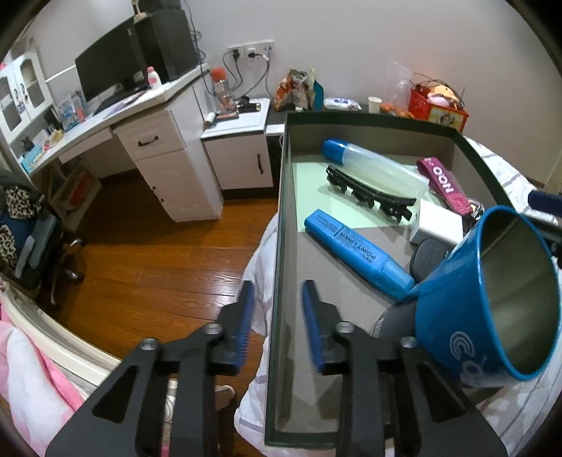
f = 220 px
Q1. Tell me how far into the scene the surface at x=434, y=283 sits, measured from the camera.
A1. About 0.065 m

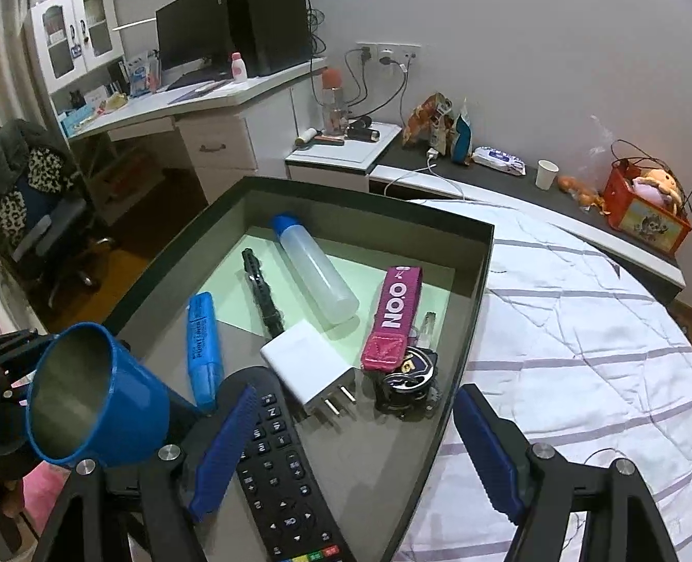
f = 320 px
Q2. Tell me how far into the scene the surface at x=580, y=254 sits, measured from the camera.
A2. About 0.275 m

